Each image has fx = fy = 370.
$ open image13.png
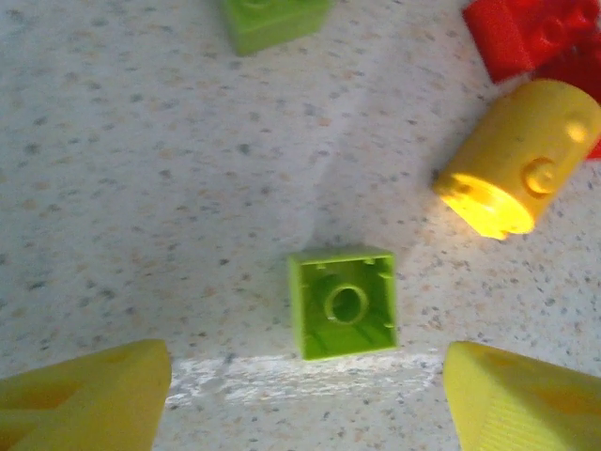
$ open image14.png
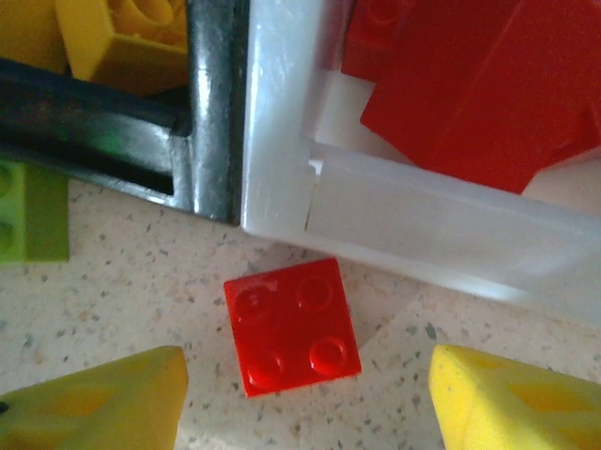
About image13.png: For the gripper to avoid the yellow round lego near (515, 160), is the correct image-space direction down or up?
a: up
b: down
b
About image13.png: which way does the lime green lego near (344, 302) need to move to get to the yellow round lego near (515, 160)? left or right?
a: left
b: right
b
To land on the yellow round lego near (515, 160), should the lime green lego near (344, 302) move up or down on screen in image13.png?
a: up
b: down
a
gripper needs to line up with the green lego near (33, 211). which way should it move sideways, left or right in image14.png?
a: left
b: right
a
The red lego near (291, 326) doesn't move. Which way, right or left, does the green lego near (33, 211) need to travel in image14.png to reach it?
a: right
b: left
a
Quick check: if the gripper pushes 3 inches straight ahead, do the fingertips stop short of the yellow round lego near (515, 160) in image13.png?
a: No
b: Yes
a
